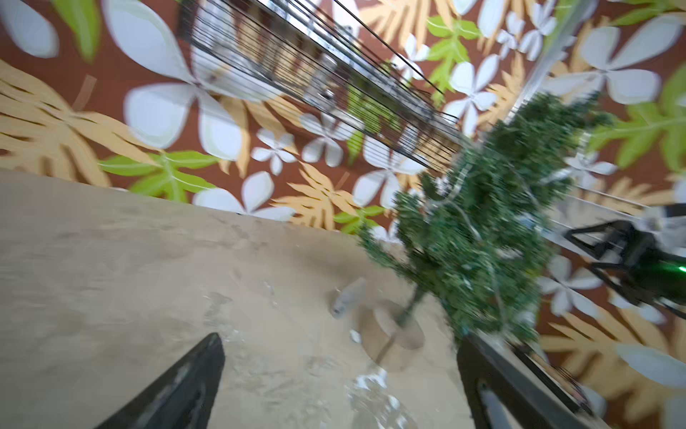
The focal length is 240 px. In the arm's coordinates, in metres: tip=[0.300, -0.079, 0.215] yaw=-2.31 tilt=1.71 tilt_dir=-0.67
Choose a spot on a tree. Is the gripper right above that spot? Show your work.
Tree: at (477, 249)
Where the gripper would land: below the image
Offset right in the image: about 0.165 m
Offset up in the image: about 0.181 m
Image right, in the arm's axes = (cos(yaw), sin(yaw)) = (cos(-2.31), sin(-2.31)) = (-0.674, -0.739)
Image up, in the arm's axes = (-sin(yaw), cos(yaw)) = (0.739, -0.674)
Move = offset right * image right + offset up * image up = 0.165 * (-0.674, -0.739) + 0.181 * (0.739, -0.674) = (0.023, -0.244) m
New position = tip + move = (0.300, -0.079) + (0.023, -0.244) = (0.323, -0.323) m
Length of the move = sqrt(0.023^2 + (-0.244)^2) = 0.245 m
Lined up (within 0.02 m)? 0.245 >= 0.02, so no
